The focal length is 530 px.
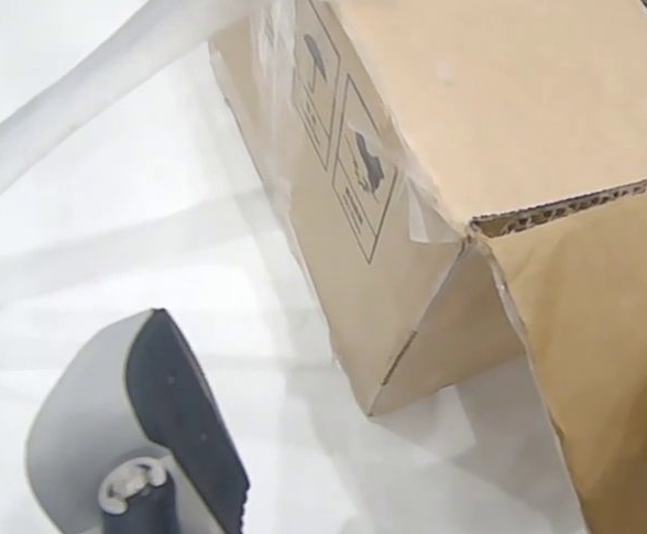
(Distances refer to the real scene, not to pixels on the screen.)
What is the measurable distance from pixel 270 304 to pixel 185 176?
0.09 meters

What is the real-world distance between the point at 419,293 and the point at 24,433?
7.49 inches

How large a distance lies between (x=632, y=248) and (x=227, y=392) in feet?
0.63

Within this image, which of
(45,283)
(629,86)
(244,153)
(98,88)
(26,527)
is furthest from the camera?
(244,153)

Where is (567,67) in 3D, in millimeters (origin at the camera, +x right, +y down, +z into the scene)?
(70, -59, 148)

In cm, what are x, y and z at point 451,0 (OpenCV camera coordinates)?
(3.6, -7.7, 15.4)

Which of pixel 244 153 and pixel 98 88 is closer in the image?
pixel 98 88

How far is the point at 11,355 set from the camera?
0.841ft

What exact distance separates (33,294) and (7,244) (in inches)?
1.20

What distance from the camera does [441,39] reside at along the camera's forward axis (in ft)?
0.48

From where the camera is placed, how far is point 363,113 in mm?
142

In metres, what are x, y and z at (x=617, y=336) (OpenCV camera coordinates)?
(0.061, 0.014, 0.101)

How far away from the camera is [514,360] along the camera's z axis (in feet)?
0.88

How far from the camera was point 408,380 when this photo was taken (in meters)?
0.21

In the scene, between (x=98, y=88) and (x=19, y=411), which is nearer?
(x=98, y=88)

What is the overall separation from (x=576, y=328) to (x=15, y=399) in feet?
0.78

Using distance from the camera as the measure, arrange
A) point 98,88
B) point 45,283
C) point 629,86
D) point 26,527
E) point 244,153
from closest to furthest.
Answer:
point 629,86, point 98,88, point 26,527, point 45,283, point 244,153

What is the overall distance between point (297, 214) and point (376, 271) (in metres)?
0.09

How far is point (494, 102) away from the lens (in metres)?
0.14

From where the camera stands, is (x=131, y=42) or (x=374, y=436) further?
(x=374, y=436)

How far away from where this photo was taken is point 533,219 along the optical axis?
0.387 ft

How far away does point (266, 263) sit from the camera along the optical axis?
0.29m

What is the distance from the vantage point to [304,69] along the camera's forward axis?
18.0 cm
